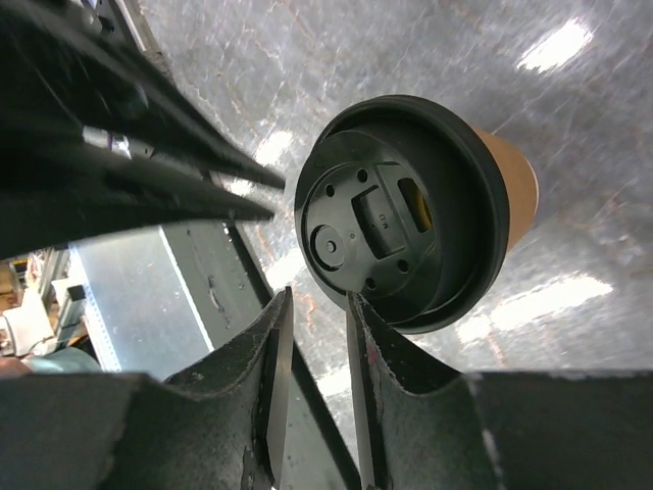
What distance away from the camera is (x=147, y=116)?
4.38 inches

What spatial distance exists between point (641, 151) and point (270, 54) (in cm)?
24.6

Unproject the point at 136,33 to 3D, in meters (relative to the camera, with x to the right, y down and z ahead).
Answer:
(-0.204, -0.230, 0.427)

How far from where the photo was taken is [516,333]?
21.8 centimetres

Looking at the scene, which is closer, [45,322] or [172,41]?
[172,41]

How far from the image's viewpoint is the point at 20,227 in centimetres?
9.6

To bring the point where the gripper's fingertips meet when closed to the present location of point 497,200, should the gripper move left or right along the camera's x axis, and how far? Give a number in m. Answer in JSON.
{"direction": "right", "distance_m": 0.056}

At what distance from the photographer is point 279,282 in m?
0.352

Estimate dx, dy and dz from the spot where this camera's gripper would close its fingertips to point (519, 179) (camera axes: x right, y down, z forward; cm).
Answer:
(8.3, -4.8, 1.5)

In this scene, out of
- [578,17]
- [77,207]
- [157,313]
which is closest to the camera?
[77,207]

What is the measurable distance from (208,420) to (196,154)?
101mm

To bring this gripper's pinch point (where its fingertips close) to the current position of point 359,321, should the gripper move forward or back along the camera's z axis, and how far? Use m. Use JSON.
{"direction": "back", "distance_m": 0.036}

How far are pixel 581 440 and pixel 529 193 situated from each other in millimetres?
166

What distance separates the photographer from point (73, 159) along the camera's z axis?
120 millimetres

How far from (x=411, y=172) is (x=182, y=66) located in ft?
1.164

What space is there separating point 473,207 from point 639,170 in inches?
3.96

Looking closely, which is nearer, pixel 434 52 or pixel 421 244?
pixel 421 244

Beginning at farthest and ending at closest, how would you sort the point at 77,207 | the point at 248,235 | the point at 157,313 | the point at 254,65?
the point at 157,313
the point at 248,235
the point at 254,65
the point at 77,207

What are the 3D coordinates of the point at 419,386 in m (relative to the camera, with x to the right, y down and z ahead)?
(0.016, 0.024, 0.067)

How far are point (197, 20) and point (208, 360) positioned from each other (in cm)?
36.7

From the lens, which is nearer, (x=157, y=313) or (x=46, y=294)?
(x=157, y=313)

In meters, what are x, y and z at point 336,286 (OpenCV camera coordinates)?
(0.004, 0.016, 0.156)

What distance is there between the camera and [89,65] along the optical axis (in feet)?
0.306

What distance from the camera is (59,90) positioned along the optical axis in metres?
0.091

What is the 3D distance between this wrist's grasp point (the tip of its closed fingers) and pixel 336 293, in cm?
1.0

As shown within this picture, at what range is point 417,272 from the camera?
0.414 ft

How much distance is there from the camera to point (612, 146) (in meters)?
0.173
